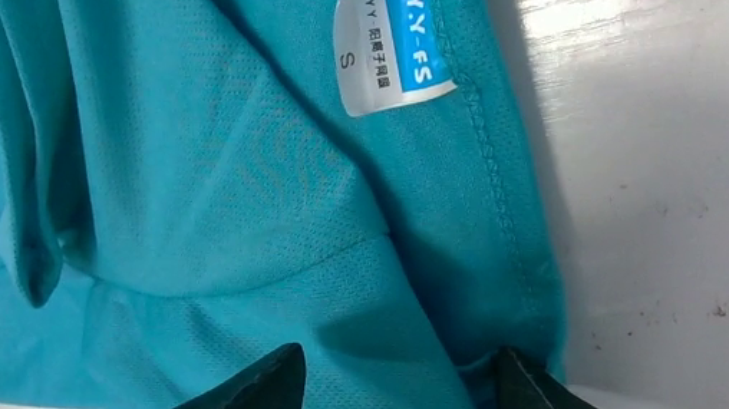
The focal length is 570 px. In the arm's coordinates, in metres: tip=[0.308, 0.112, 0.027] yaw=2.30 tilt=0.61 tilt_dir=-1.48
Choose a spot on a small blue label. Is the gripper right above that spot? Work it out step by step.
Small blue label: pixel (422, 65)
Where the gripper would land: (398, 359)
Error right in the image ~ 0.003 m
Error up in the image ~ 0.072 m
Image right, in the arm's axes = (cos(yaw), sin(yaw)) = (cos(2.30), sin(2.30)) = (-0.666, 0.746)
Image up, in the arm's axes = (-sin(yaw), cos(yaw)) = (-0.746, -0.666)
Move = error right * image right + error up * image up = 0.003 * (-0.666, 0.746) + 0.072 * (-0.746, -0.666) = (-0.056, -0.046) m
New position = tip + move = (0.308, 0.112) + (-0.056, -0.046) = (0.252, 0.066) m
Length of the move = sqrt((-0.056)**2 + (-0.046)**2) = 0.072 m
Lined up (within 0.02 m)? 0.072 >= 0.02, so no
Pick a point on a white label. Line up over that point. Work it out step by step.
White label: pixel (389, 62)
Where the gripper would land: (398, 359)
Error right in the image ~ -0.005 m
Error up in the image ~ 0.073 m
Image right, in the arm's axes = (cos(yaw), sin(yaw)) = (cos(2.30), sin(2.30)) = (-0.666, 0.746)
Image up, in the arm's axes = (-sin(yaw), cos(yaw)) = (-0.746, -0.666)
Move = error right * image right + error up * image up = -0.005 * (-0.666, 0.746) + 0.073 * (-0.746, -0.666) = (-0.051, -0.052) m
New position = tip + move = (0.308, 0.112) + (-0.051, -0.052) = (0.257, 0.060) m
Length of the move = sqrt((-0.051)**2 + (-0.052)**2) = 0.073 m
Already lined up (within 0.02 m)? 0.073 >= 0.02, so no
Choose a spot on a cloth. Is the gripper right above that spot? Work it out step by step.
Cloth: pixel (172, 208)
Where the gripper would land: (398, 359)
Error right in the image ~ -0.073 m
Error up in the image ~ 0.029 m
Image right, in the arm's axes = (cos(yaw), sin(yaw)) = (cos(2.30), sin(2.30)) = (-0.666, 0.746)
Image up, in the arm's axes = (-sin(yaw), cos(yaw)) = (-0.746, -0.666)
Move = error right * image right + error up * image up = -0.073 * (-0.666, 0.746) + 0.029 * (-0.746, -0.666) = (0.027, -0.074) m
New position = tip + move = (0.308, 0.112) + (0.027, -0.074) = (0.335, 0.038) m
Length of the move = sqrt(0.027**2 + (-0.074)**2) = 0.079 m
Lined up (within 0.02 m)? 0.079 >= 0.02, so no
